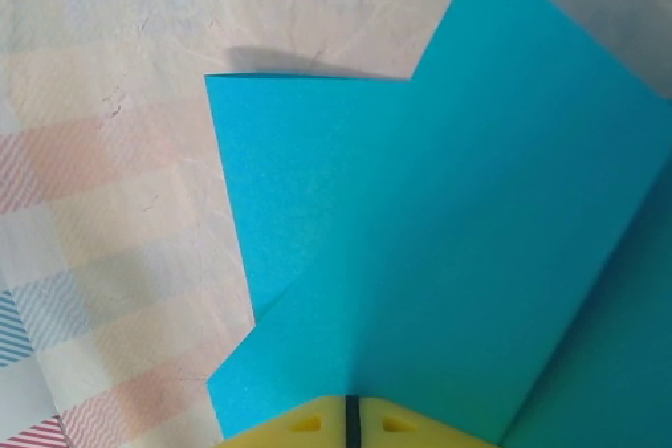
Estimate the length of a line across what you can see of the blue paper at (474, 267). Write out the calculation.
Actual size ~ 3.2 cm
Opposite edges: (356, 192), (566, 325)
Apparent size = sqrt((566 - 356)**2 + (325 - 192)**2) = 249 px
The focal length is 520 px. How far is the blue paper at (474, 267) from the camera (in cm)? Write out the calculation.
Depth = focal length * actual size / apparent size = 520 * 3.2 / 249 = 6.7 cm
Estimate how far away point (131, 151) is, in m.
0.140
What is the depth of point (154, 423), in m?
0.231
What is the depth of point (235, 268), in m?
0.115
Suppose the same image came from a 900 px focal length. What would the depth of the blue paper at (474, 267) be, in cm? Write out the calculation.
Depth = focal length * actual size / apparent size = 900 * 3.2 / 249 = 11.6 cm
